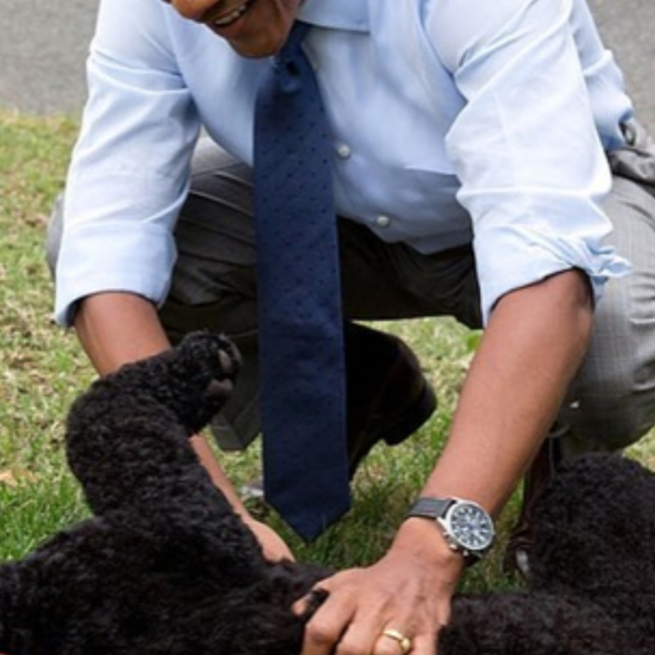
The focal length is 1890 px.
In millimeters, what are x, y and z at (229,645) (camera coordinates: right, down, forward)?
(-144, 467, 2772)

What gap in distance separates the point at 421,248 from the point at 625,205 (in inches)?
17.0

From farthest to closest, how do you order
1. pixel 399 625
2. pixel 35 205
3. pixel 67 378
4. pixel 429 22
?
pixel 35 205, pixel 67 378, pixel 429 22, pixel 399 625

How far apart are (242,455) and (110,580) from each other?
1928 millimetres

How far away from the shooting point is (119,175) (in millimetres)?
3665

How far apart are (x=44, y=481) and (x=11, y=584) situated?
1.43 meters

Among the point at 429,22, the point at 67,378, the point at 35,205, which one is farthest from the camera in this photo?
the point at 35,205

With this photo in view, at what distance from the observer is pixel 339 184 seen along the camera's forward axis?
3752 mm

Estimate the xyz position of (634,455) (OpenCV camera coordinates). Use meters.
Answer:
(0.78, 0.33, 4.86)

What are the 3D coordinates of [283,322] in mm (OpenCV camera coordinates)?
(-86, -10, 3666)

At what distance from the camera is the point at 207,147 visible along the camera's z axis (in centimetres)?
420

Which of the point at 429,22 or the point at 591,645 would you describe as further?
the point at 429,22

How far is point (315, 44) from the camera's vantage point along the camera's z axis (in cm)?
358

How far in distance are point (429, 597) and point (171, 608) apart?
388mm

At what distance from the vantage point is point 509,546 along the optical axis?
4.05 metres

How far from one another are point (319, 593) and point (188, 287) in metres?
1.37

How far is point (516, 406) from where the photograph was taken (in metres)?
3.02

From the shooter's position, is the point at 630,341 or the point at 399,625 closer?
the point at 399,625

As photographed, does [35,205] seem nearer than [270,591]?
No

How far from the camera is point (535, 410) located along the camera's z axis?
9.98ft

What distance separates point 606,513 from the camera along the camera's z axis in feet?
10.1

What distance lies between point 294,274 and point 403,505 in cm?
94

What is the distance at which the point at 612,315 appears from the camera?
3.69 m
